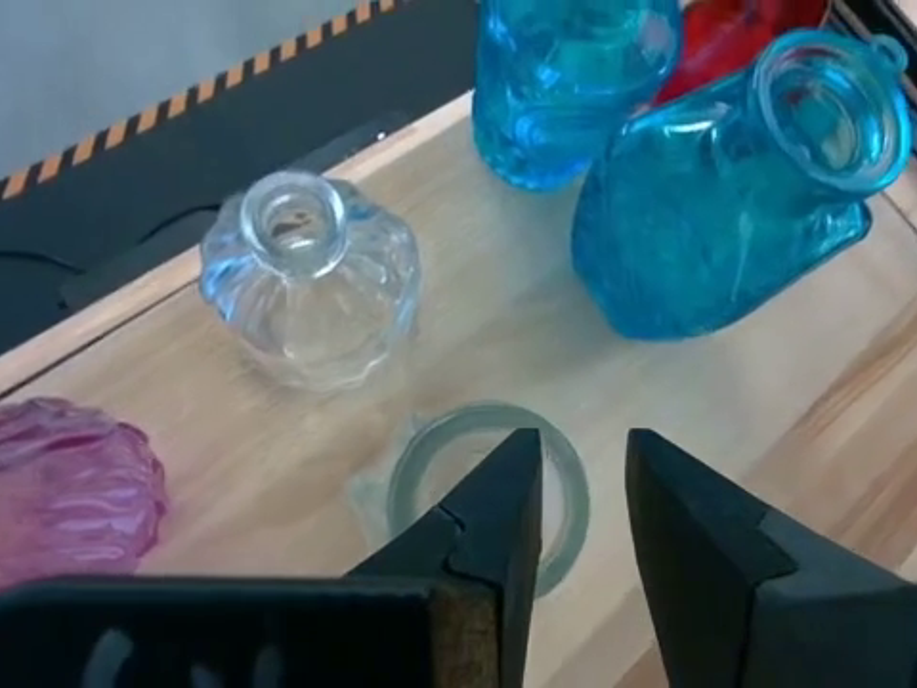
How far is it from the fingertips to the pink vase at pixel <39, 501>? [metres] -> 0.135 m away.
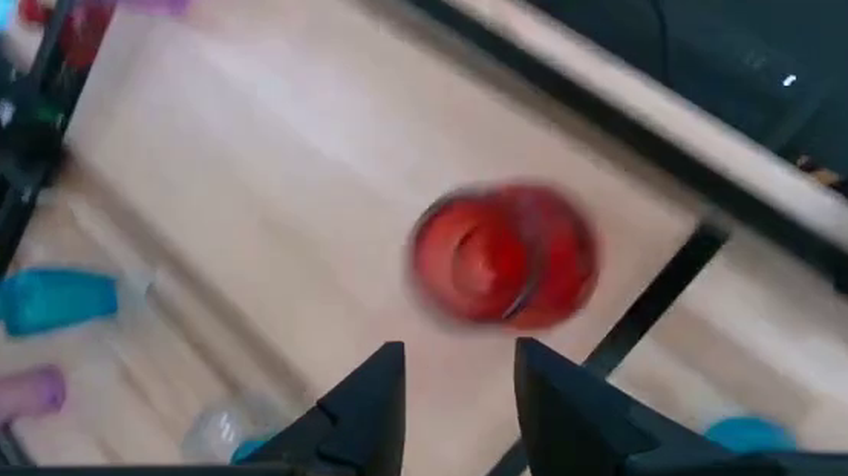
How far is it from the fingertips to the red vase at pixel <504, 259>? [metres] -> 0.059 m away.
